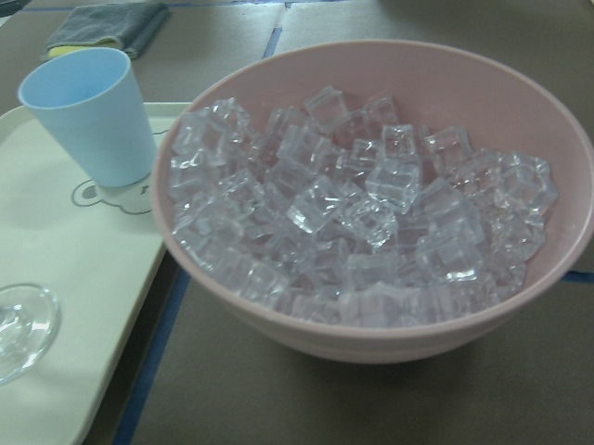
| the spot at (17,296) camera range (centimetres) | 28.6 |
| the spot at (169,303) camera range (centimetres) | 27.4 |
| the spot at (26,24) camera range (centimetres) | 59.5 |
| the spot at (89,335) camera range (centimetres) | 26.2 |
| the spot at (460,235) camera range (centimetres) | 20.8 |
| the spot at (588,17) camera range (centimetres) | 45.1 |
